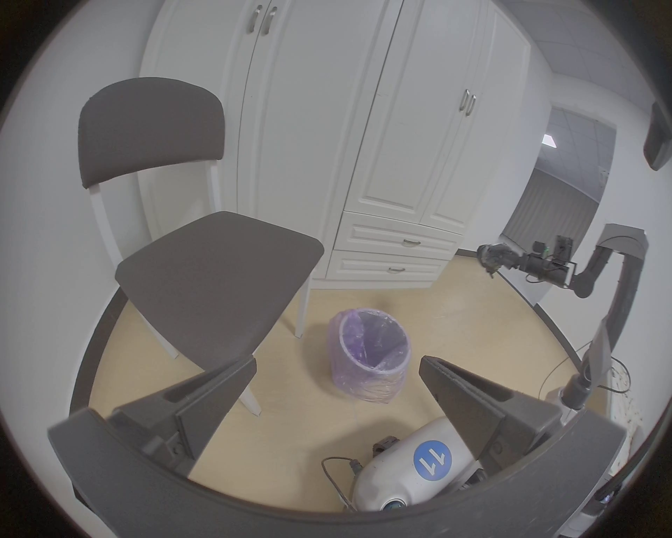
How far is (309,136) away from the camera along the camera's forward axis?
49.9 centimetres

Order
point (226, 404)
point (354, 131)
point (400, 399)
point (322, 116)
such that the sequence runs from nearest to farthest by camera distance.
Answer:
1. point (226, 404)
2. point (322, 116)
3. point (354, 131)
4. point (400, 399)

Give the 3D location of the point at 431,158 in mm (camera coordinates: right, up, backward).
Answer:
(398, 463, -626)

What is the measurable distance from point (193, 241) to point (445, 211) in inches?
40.53

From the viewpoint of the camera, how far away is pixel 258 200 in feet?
1.962

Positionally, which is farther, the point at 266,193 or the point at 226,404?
the point at 266,193

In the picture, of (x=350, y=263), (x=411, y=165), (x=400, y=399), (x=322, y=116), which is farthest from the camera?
(x=350, y=263)

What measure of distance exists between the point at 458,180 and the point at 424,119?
35.4 centimetres

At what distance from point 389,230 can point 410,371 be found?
0.639 meters

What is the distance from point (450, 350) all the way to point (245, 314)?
999 millimetres

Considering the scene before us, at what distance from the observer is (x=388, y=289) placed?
1105mm

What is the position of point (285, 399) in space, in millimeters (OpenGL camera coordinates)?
(-163, -426, -507)

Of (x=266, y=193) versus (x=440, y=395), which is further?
(x=266, y=193)

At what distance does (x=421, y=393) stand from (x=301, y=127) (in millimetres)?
1064

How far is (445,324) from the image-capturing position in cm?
96.0

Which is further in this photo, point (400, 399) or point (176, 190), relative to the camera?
point (400, 399)

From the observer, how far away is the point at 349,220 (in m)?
0.735

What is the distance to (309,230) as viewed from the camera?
0.728 m

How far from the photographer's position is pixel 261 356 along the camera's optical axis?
0.605 meters

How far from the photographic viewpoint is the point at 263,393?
1.656 feet

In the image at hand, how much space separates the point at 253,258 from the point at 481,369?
1.169 m

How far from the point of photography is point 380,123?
0.511 m

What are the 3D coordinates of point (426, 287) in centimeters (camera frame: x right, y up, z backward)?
(64.4, -12.0, -119.9)
